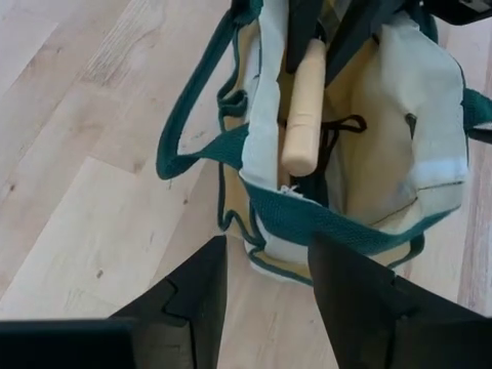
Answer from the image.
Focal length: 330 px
I need to move sideways to line up with the wooden handle at x=298, y=153, and the move is 19 millimetres to the right.
Looking down the gripper's axis, the fingertips are behind the wooden handle at x=298, y=153 by 49 millimetres.
